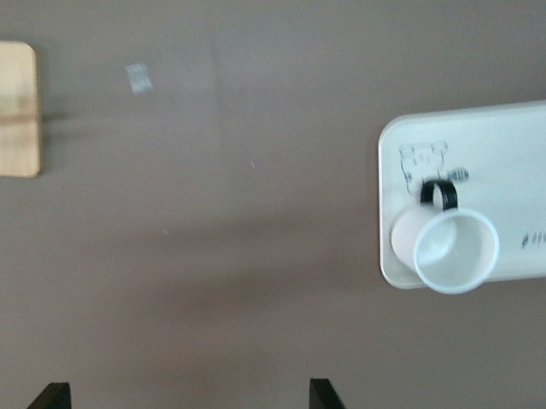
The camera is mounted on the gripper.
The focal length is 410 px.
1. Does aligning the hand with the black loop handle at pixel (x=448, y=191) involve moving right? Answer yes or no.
yes
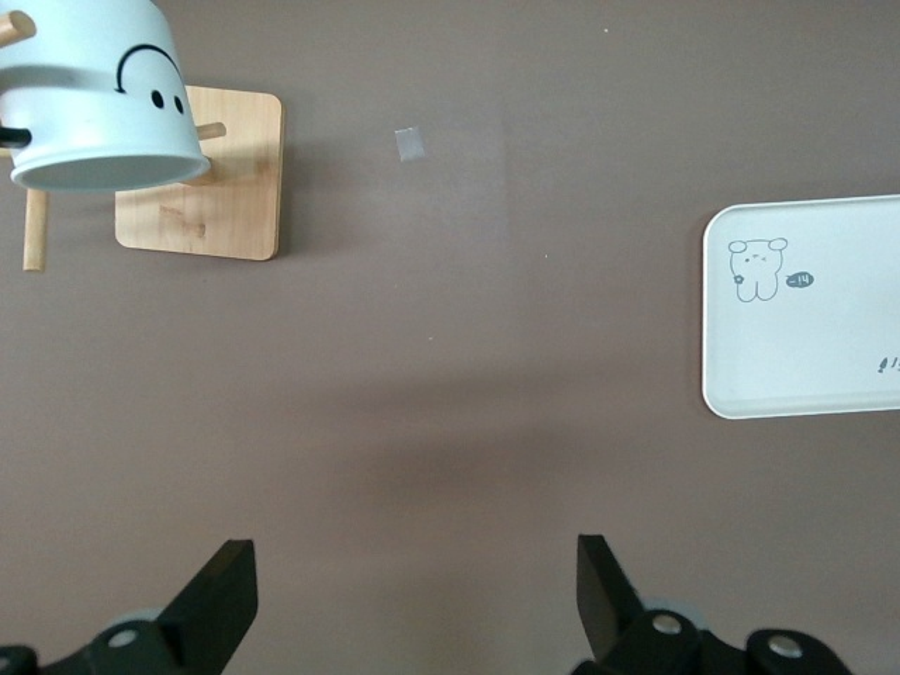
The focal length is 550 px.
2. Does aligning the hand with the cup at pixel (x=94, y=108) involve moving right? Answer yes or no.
no
